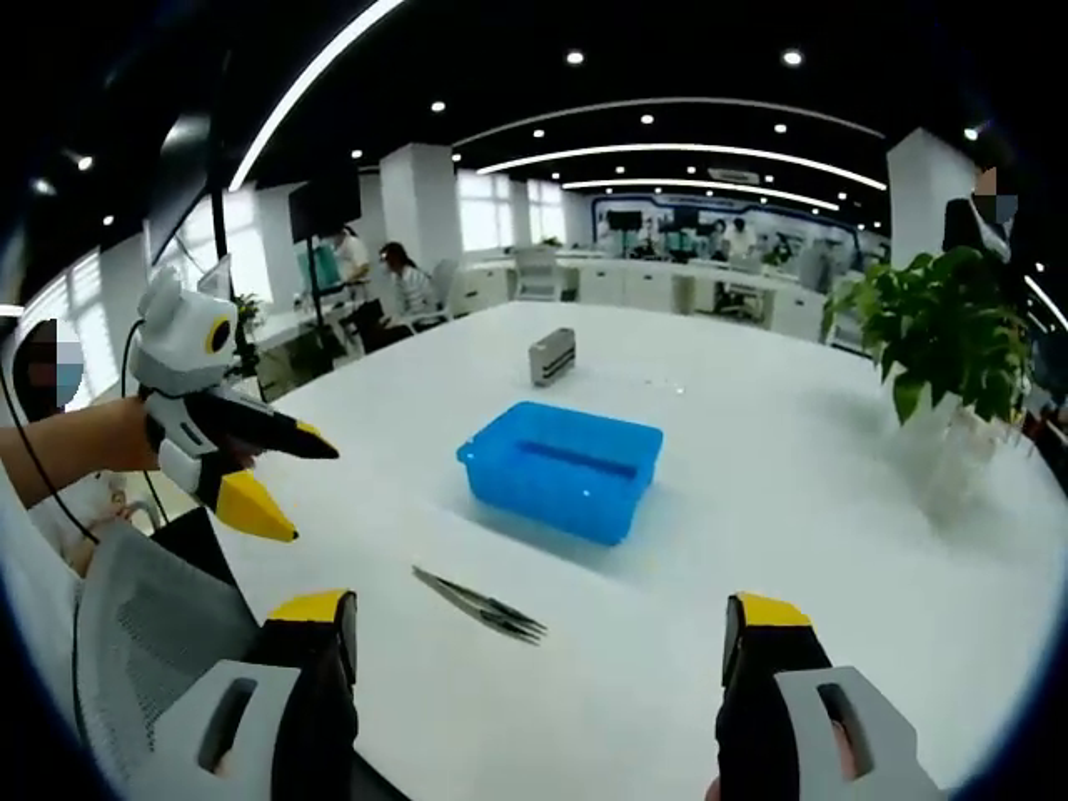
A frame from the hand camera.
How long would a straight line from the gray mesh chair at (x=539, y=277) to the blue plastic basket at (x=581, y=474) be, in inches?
115.2 in
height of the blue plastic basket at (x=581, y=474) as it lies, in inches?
2.1 in
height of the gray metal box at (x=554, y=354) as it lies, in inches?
2.7 in
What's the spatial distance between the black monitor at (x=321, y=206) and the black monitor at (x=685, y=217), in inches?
207.7 in
